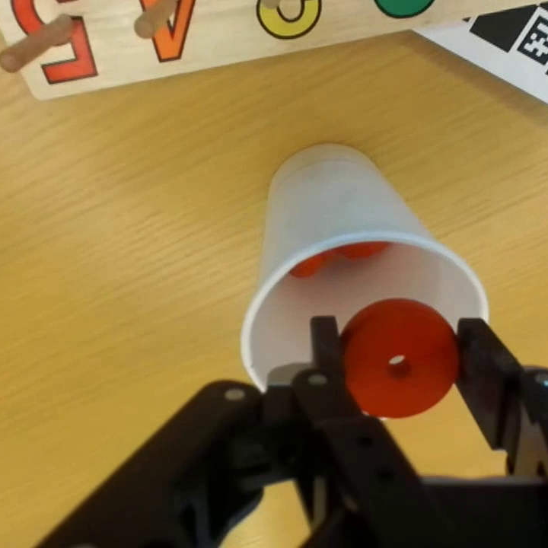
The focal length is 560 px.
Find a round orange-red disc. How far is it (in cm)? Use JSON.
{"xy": [399, 336], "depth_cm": 16.1}
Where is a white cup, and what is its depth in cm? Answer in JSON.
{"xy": [335, 208], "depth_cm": 18.9}
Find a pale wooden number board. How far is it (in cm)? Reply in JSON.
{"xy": [216, 33], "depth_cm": 21.6}
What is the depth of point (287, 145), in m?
0.265
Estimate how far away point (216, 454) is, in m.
0.103
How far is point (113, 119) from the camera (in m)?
0.250
